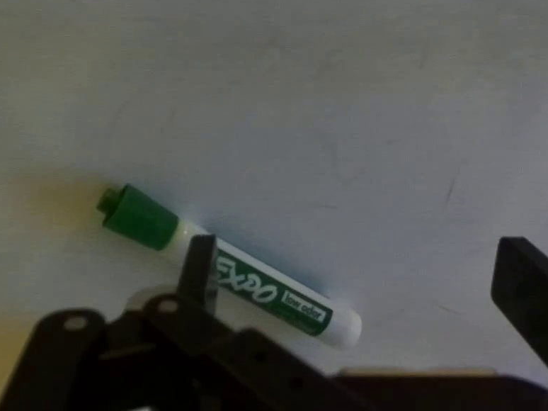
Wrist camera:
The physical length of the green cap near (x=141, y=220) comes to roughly 1.2 inches.
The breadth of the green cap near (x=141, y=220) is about 0.7 inches.
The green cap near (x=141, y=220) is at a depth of 7.6 inches.
